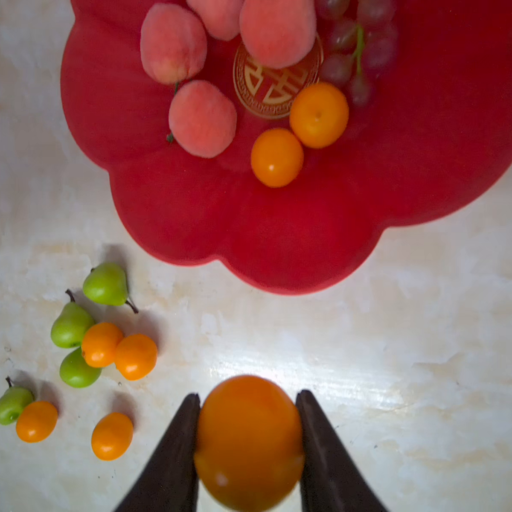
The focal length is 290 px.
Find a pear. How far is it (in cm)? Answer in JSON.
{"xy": [74, 321], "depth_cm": 24.1}
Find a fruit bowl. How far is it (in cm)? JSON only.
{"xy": [423, 150], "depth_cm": 14.1}
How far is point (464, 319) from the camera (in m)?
0.173
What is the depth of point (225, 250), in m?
0.164
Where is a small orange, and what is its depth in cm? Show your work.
Pixel: (113, 429)
Endpoints: (95, 427), (128, 446)
Size in pixels = √((128 − 95)² + (446 − 427)²) = 38 px
Actual size ≈ 3.2 cm
Distance from the camera = focal length × actual size ÷ size in pixels = 290 × 3.2 ÷ 38 = 24.4 cm
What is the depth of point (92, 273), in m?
0.225
